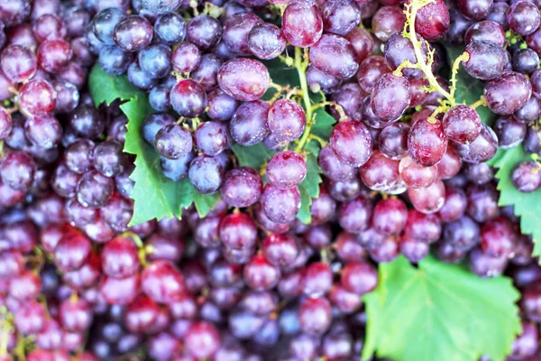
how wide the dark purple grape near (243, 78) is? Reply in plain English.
Maybe 1.8 centimeters.
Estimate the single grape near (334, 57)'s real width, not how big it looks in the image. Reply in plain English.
I'd estimate 1.7 centimeters.
